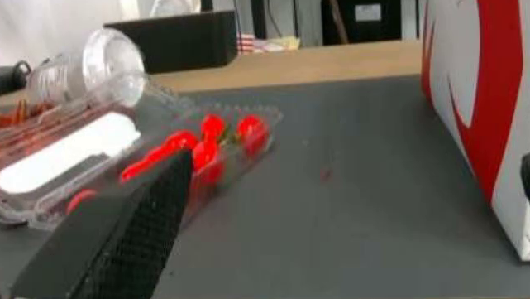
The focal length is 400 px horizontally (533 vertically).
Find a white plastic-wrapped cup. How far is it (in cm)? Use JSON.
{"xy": [109, 54], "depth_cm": 50.8}
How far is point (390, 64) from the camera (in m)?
0.656
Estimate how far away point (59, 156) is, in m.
0.356
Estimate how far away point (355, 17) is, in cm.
278.4
